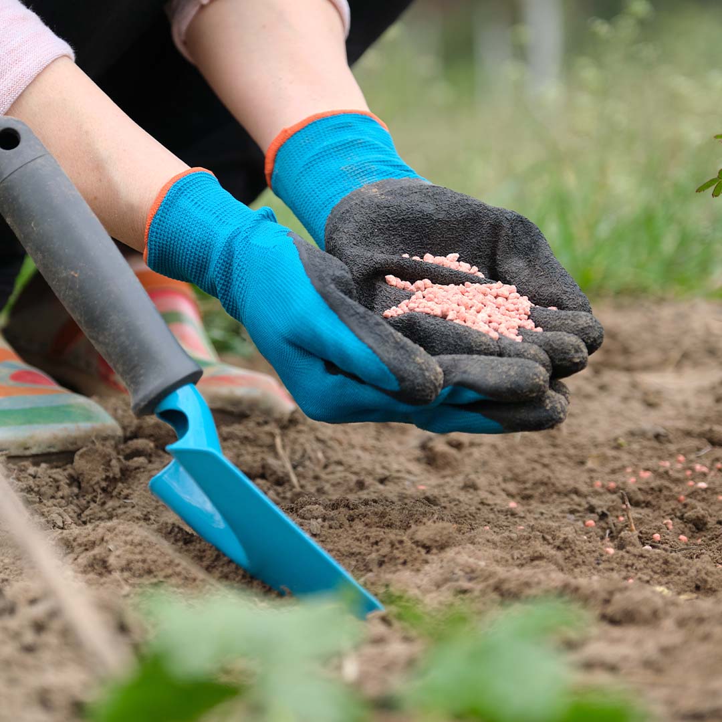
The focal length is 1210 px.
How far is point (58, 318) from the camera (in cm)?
88.0
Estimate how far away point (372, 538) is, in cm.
59.8
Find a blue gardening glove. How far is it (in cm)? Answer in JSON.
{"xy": [318, 318], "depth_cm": 59.0}
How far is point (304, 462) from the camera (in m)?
0.721
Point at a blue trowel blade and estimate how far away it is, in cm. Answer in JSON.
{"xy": [243, 511], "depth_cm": 53.4}
